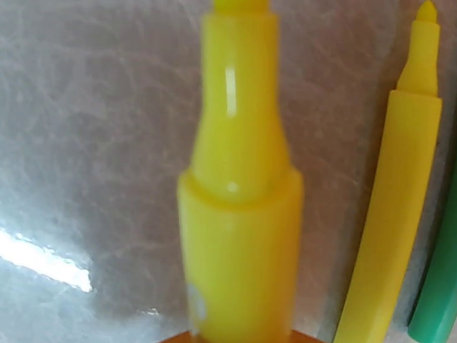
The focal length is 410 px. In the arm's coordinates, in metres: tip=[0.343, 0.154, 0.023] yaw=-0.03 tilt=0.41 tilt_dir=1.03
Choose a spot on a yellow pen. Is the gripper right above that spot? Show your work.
Yellow pen: at (236, 160)
Where the gripper would land: (226, 298)
Error right in the picture ≈ -0.008 m, after correcting for the viewing angle (in raw pixels, the point is right of the landing spot)
Error up in the picture ≈ 0.050 m
Picture right, in the arm's axes = (cos(yaw), sin(yaw)) = (cos(-0.03), sin(-0.03)) = (1.000, -0.030)
Picture up, in the arm's axes = (-sin(yaw), cos(yaw)) = (0.030, 1.000)
Move = error right × picture right + error up × picture up = -0.008 × (1.000, -0.030) + 0.050 × (0.030, 1.000) = (-0.007, 0.050) m
Goal = tip + move = (0.343, 0.154) + (-0.007, 0.050) = (0.336, 0.204) m
Distance to move = √((-0.007)² + 0.050²) = 0.050 m
Lined up (within 0.02 m)? 0.050 ≥ 0.02, so no
